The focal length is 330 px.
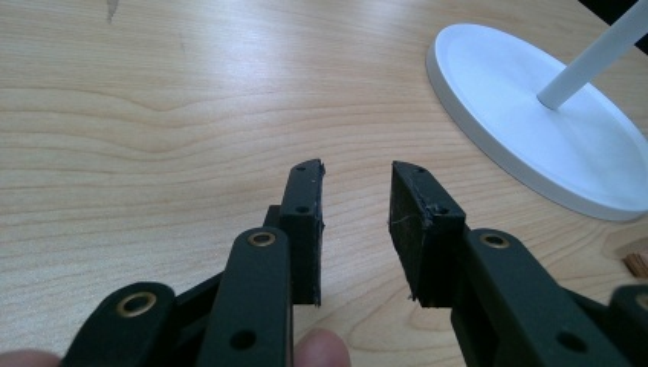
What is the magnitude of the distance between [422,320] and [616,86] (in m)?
0.429

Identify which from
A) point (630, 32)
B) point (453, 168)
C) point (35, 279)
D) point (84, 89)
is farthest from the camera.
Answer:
point (630, 32)

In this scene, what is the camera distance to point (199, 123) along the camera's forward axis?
154 millimetres

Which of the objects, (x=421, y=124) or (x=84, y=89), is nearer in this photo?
(x=84, y=89)

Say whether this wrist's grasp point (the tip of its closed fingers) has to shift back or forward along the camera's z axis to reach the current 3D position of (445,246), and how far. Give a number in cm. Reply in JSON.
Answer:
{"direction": "back", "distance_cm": 3.4}

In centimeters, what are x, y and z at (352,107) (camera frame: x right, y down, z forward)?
(1.7, -4.5, 19.8)

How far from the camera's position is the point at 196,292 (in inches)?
2.70

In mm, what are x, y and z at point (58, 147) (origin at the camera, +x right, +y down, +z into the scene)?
(-101, -14, 125)

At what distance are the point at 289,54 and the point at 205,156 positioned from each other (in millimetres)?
100

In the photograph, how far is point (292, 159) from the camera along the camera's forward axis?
0.160 meters

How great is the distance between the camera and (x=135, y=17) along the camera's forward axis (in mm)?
182

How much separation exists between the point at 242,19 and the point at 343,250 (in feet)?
0.547

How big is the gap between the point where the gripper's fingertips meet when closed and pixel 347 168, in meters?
0.057

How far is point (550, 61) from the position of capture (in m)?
0.328

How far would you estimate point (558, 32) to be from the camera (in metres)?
0.436

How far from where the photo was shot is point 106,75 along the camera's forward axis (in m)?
0.153

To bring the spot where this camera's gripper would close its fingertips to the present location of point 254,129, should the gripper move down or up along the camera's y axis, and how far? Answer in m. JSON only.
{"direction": "up", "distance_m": 0.029}

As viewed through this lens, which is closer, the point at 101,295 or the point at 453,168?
the point at 101,295

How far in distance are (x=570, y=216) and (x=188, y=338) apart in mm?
231

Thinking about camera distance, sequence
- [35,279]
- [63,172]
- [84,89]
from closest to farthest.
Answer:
[35,279] < [63,172] < [84,89]

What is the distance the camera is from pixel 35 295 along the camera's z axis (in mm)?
97

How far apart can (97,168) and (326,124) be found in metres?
0.107

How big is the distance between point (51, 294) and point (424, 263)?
4.27 inches

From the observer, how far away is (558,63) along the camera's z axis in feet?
1.094

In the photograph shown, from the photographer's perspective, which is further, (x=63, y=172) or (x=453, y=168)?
(x=453, y=168)

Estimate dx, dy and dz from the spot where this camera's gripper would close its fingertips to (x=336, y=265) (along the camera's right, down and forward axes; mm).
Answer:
(-5, 31, 23)

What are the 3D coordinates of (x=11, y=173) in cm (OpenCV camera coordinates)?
(-10.9, -0.3, 11.5)
